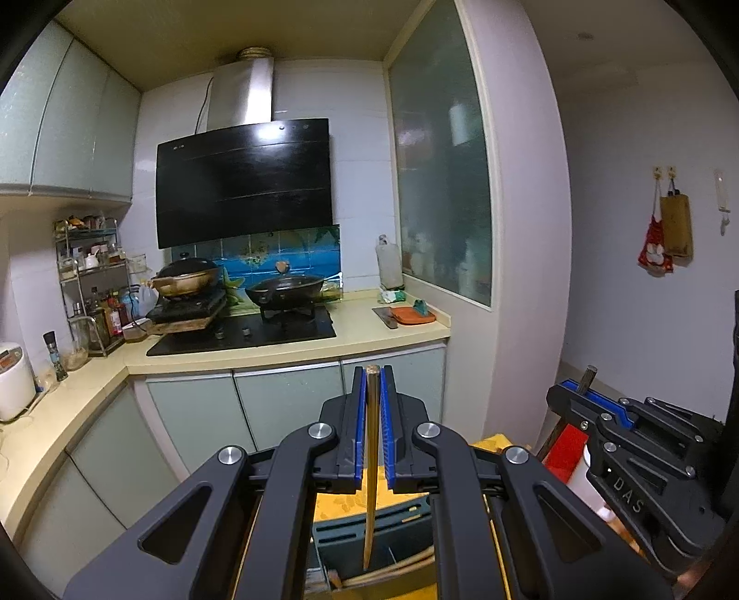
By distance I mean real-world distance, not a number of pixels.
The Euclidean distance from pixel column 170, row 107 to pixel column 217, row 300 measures 114 cm.
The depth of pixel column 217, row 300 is 104 cm.
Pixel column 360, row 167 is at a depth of 131 cm.
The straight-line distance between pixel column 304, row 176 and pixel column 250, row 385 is 89 cm.
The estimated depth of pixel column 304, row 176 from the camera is 114 cm.
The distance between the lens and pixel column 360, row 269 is 144 cm.
